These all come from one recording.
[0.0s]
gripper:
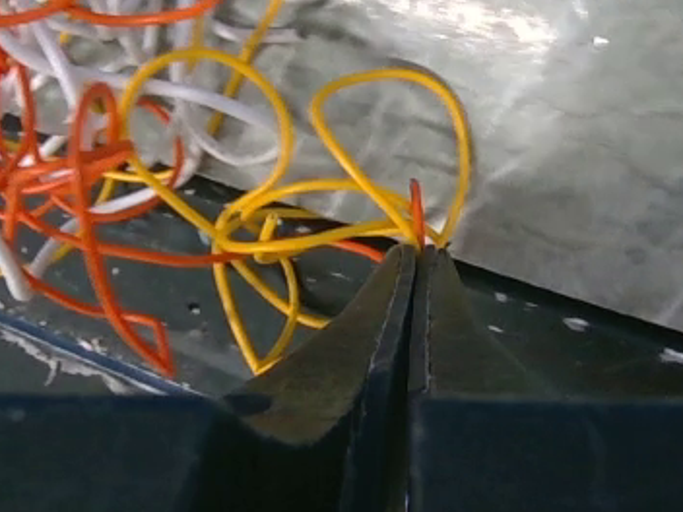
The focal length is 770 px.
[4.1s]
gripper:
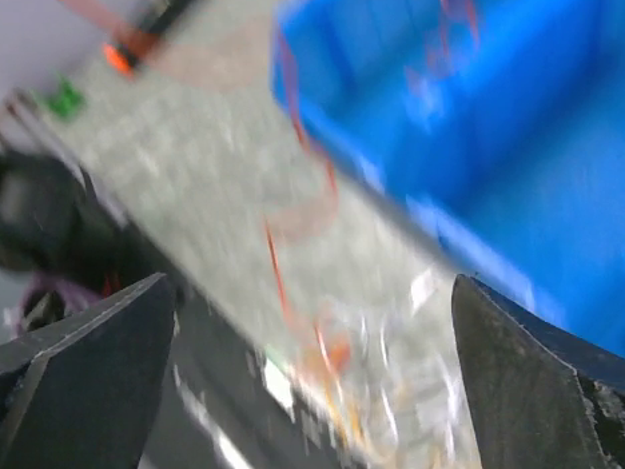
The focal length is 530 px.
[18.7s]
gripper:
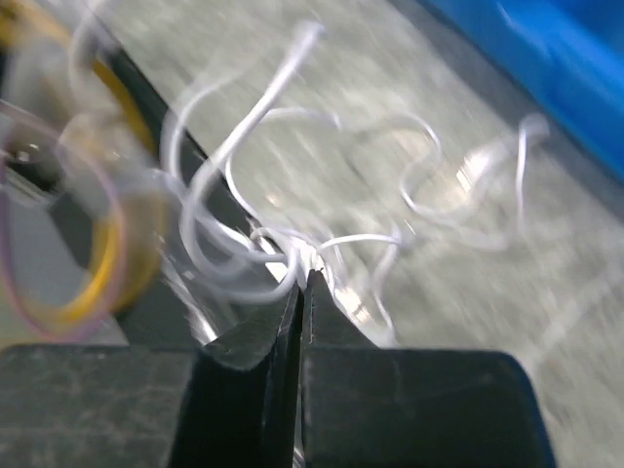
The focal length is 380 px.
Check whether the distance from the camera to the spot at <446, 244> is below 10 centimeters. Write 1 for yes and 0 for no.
0

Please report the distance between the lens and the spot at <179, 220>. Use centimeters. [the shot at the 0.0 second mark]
Somewhere near 19.4 centimeters.

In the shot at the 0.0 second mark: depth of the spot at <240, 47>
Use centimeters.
It's roughly 16.6 centimeters from the lens.

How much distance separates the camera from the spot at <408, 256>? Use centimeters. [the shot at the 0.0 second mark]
Roughly 13.7 centimeters from the viewpoint.

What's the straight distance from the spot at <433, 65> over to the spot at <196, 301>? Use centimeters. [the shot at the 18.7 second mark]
Best guess: 20.1 centimeters.

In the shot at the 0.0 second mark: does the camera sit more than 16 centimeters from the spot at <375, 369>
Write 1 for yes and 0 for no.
0

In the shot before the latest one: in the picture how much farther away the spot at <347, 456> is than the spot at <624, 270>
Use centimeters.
Estimated 11.6 centimeters.

